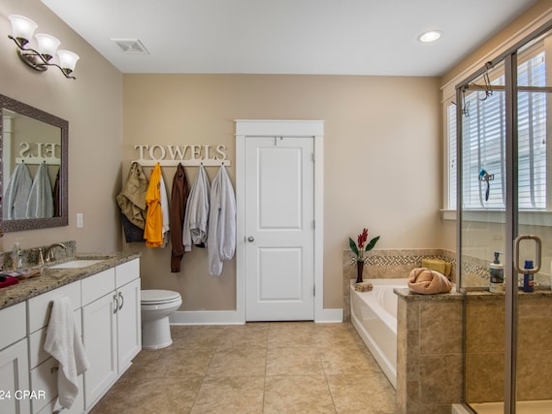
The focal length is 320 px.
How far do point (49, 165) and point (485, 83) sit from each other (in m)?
2.76

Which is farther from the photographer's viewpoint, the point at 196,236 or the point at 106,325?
the point at 196,236

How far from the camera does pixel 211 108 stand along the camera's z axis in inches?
131

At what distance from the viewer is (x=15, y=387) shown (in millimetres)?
1296

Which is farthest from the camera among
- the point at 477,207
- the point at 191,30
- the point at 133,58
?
the point at 133,58

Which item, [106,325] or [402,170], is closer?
[106,325]

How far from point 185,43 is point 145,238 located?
5.89ft

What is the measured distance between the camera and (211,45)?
2.75 meters

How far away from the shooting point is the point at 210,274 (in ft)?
10.8

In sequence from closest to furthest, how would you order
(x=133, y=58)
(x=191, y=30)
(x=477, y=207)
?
(x=477, y=207) → (x=191, y=30) → (x=133, y=58)

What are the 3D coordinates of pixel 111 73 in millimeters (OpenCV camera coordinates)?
(-1548, -1260, 3099)

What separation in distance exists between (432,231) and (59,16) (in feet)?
12.2

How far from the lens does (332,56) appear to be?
293 centimetres

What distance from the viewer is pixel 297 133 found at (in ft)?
10.8

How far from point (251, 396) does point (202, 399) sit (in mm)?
310

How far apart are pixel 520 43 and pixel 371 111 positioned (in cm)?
190

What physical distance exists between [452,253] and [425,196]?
2.08 feet

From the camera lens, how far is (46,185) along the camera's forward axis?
87.6 inches

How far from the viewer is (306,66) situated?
3133mm

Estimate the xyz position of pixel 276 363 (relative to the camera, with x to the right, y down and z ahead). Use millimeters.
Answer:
(3, 1204, 2495)

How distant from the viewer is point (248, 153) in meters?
3.31

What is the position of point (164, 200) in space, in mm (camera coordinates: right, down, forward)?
(-1086, -66, 3201)

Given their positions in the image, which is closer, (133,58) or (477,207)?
(477,207)
